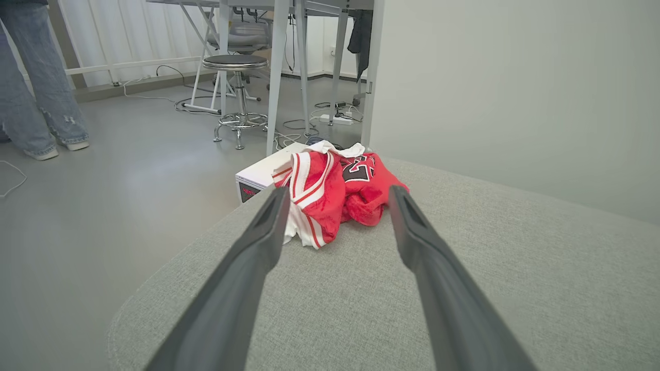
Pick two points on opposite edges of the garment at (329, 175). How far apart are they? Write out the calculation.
Physical size ≈ 11.4 cm
Edge pixels: (316, 142), (348, 220)
Size in pixels = √((348 - 316)² + (220 - 142)²) = 84 px
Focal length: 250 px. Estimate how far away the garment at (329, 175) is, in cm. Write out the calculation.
Distance = focal length × physical size / size in pixels = 250 × 11.4 / 84 = 33.9 cm
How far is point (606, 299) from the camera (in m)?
0.240
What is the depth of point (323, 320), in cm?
23.4
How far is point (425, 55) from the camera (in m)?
0.640
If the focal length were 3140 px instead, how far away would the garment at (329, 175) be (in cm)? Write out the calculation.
Distance = focal length × physical size / size in pixels = 3140 × 11.4 / 84 = 426.1 cm
